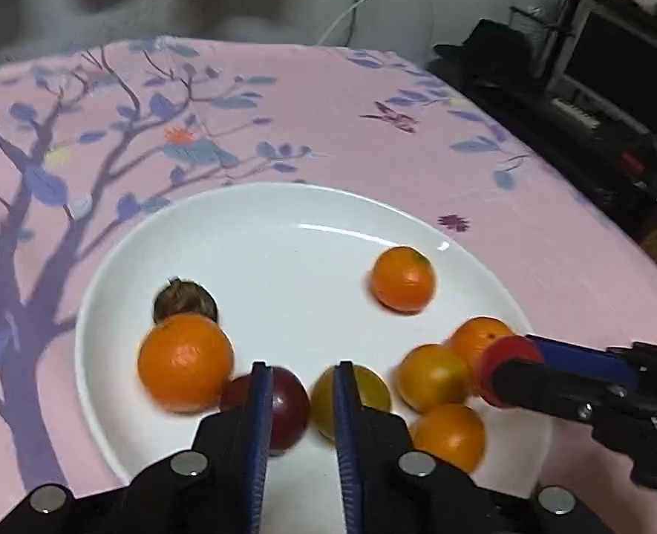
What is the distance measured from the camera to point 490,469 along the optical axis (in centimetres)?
21.1

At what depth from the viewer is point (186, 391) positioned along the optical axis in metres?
0.184

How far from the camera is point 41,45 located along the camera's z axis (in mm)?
744

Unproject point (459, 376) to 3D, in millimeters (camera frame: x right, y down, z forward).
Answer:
(68, 56, 224)

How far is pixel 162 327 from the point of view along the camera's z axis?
0.634ft

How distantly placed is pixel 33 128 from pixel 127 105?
9.8 cm

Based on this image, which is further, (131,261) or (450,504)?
(131,261)

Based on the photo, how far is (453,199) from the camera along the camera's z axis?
0.413m

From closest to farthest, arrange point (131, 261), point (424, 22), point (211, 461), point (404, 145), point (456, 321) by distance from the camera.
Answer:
point (211, 461), point (131, 261), point (456, 321), point (404, 145), point (424, 22)

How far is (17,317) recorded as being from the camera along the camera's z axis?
21.7 centimetres

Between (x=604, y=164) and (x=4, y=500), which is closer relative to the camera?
(x=4, y=500)

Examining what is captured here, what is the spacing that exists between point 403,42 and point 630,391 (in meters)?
1.280

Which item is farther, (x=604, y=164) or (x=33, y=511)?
(x=604, y=164)

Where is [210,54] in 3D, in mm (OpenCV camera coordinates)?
(-150, -277, 535)

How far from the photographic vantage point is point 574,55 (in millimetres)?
1269

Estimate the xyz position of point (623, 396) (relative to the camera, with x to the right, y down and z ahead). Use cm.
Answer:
(9.9, 4.3, 12.4)

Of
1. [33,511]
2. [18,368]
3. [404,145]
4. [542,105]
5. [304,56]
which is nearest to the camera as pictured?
[33,511]

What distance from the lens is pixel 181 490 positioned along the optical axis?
0.067m

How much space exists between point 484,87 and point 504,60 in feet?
0.341

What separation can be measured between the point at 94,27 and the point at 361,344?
921 mm

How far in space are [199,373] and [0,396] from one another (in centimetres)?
11.4

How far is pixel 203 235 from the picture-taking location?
28.0cm

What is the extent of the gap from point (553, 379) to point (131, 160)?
1.108ft
